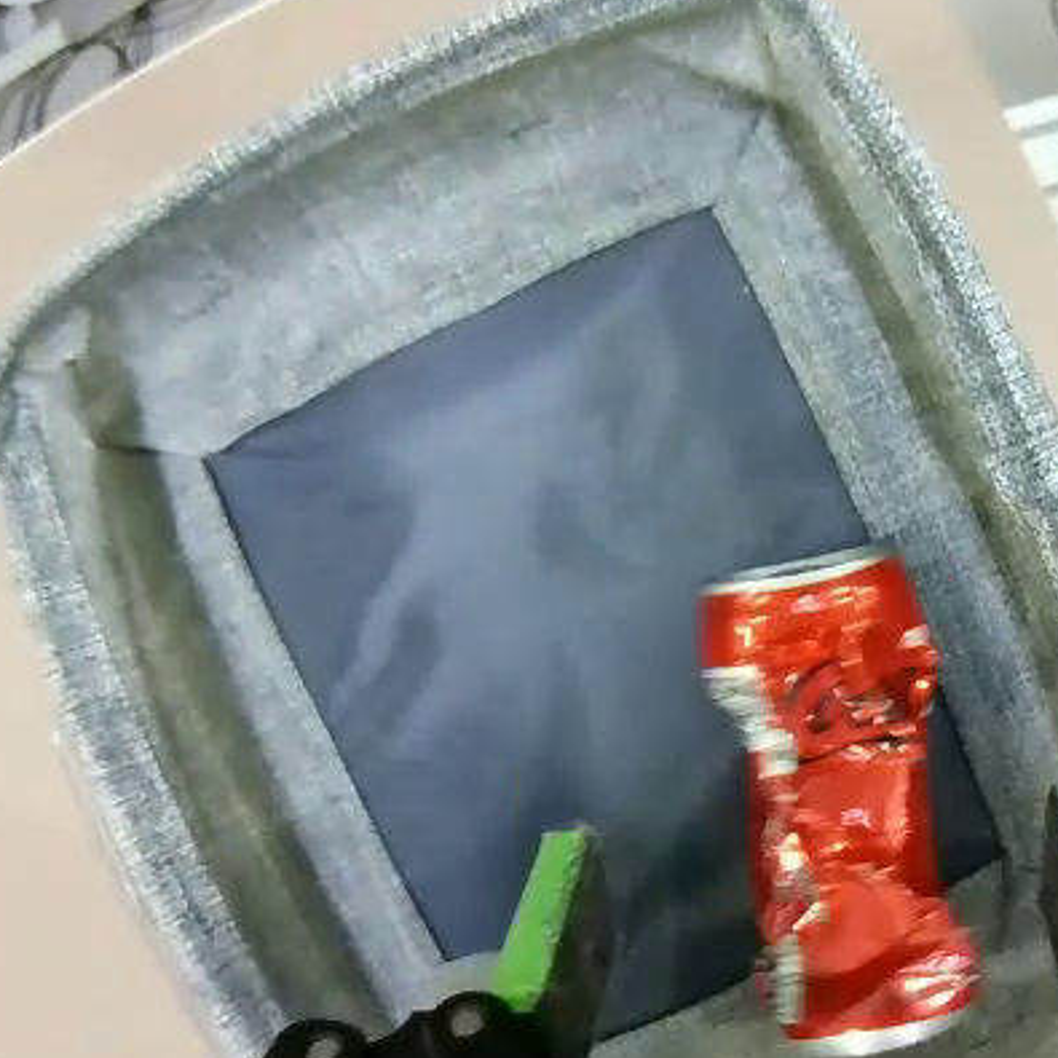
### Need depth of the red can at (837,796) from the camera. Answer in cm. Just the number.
21.9

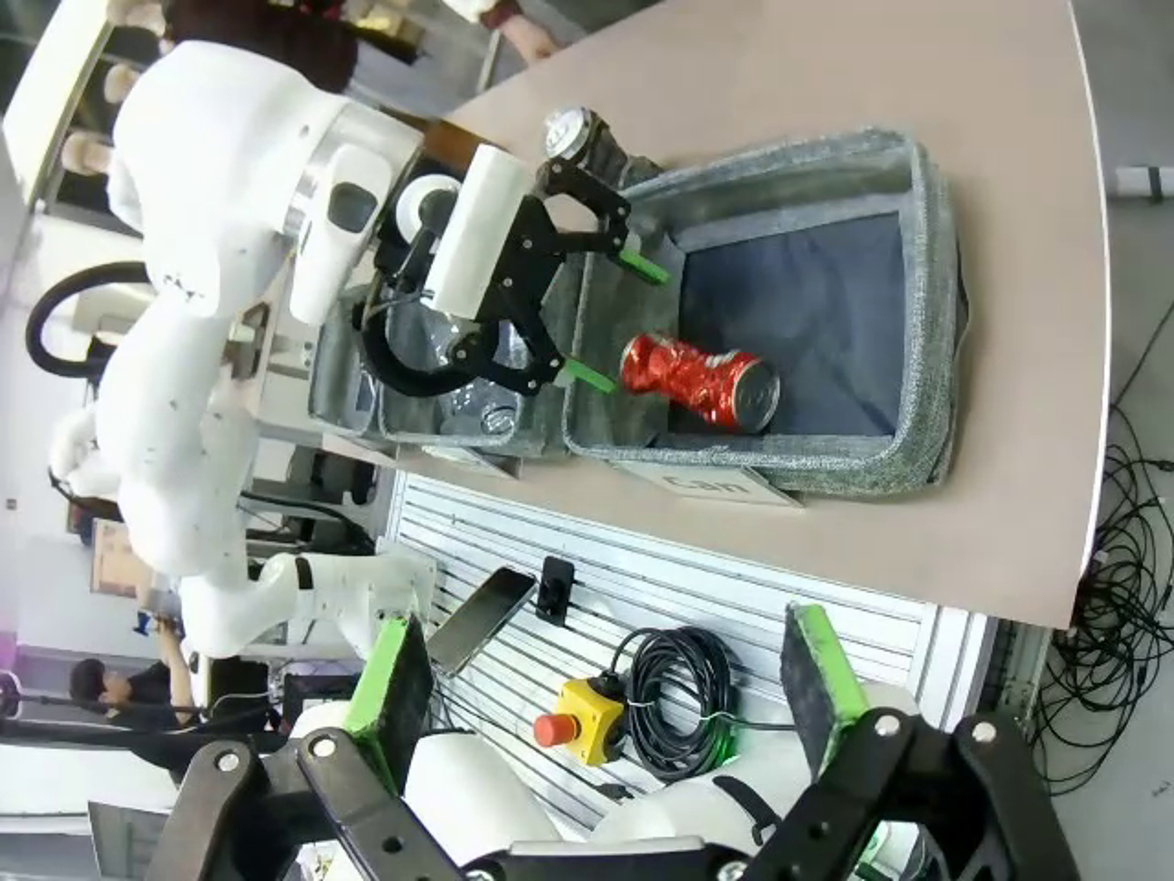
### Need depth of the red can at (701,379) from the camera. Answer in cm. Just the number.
45.7

